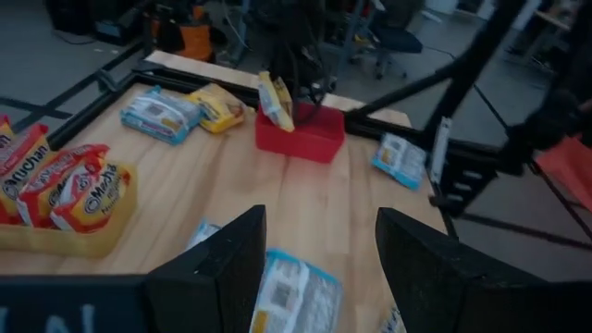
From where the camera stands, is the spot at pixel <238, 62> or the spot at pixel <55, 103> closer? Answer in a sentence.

It's the spot at pixel <55, 103>.

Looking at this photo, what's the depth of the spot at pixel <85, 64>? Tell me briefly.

Maybe 2.30 m.

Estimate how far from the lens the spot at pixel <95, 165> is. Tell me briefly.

Estimated at 0.38 m.

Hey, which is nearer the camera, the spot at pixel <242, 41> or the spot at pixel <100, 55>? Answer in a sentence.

The closer one is the spot at pixel <100, 55>.

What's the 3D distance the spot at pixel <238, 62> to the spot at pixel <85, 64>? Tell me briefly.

1.20 m

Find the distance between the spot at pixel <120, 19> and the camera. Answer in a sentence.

I'd say 1.90 m.

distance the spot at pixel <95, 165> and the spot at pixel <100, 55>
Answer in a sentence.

I get 2.64 m.

